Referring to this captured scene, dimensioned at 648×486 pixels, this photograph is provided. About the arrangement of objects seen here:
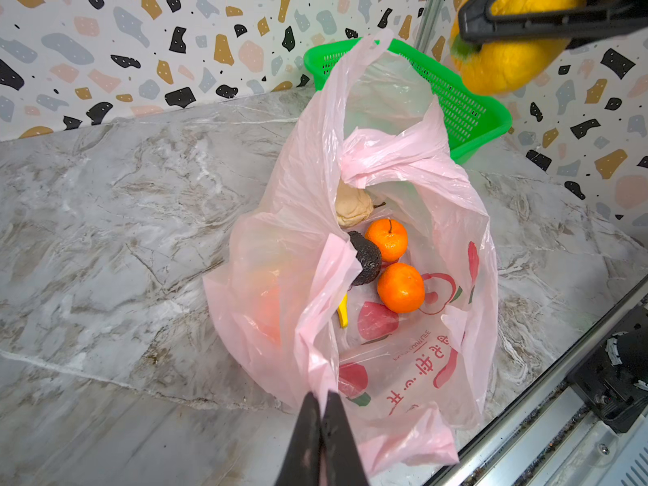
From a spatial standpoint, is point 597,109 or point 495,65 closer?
point 495,65

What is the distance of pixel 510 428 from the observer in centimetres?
30.5

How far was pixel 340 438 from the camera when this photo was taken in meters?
0.069

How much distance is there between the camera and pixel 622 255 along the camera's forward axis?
0.473 meters

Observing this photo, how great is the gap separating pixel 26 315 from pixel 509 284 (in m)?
0.645

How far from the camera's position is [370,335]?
13.67 inches

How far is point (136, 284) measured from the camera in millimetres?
356

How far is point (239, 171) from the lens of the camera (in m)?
0.495

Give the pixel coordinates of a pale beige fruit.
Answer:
(351,205)

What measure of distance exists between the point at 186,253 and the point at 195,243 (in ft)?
0.064

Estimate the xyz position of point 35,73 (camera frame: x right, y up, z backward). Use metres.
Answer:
(-0.474, 0.259, -0.468)

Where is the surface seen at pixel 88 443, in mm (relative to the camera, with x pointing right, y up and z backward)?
(-232, -184, -260)

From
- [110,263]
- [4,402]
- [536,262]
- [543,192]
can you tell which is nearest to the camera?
[4,402]

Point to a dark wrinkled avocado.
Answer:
[365, 261]

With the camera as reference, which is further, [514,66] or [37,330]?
[37,330]

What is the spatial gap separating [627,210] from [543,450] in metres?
0.526

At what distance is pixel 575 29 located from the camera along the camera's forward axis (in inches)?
5.37

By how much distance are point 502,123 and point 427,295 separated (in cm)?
36.0

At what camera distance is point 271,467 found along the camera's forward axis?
26.3 cm
